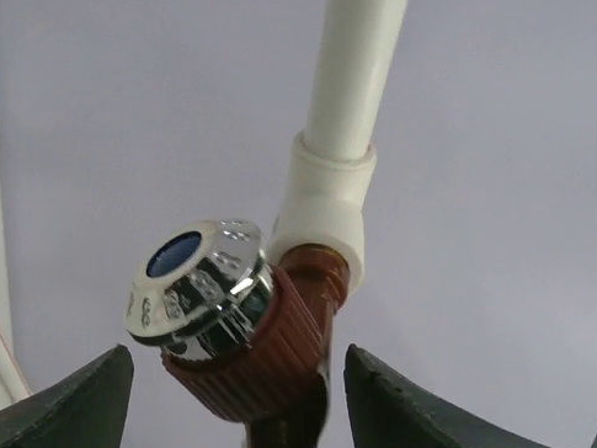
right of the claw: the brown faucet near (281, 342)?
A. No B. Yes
B.
